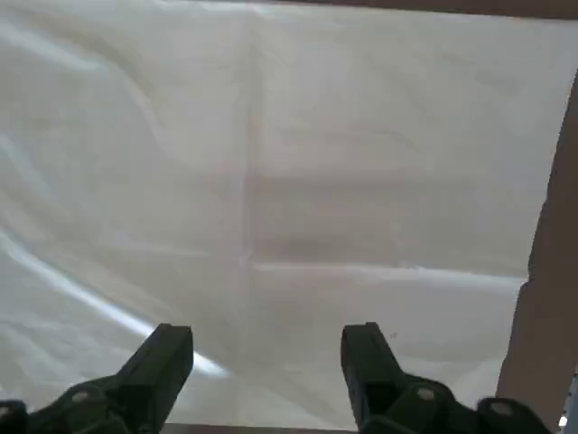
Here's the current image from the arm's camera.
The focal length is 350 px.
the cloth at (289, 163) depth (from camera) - 0.511 m
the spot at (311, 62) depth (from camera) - 0.475 m
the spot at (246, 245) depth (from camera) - 0.543 m
